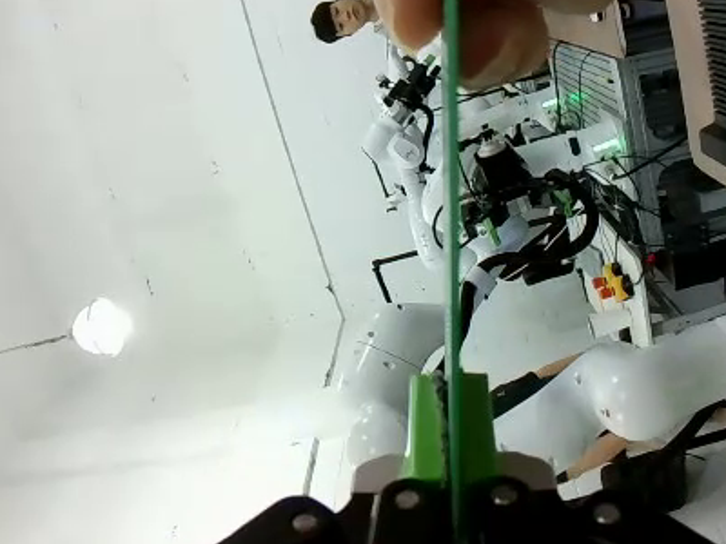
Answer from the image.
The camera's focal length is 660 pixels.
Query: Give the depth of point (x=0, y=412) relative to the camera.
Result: 5.19 meters
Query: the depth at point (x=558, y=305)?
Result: 4.90 meters
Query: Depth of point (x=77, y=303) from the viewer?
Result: 5.64 meters
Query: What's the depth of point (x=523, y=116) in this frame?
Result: 2.61 meters
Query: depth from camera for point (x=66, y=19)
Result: 4.59 meters
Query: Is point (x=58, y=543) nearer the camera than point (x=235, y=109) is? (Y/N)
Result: Y
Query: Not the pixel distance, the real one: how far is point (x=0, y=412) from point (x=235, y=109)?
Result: 3.41 meters
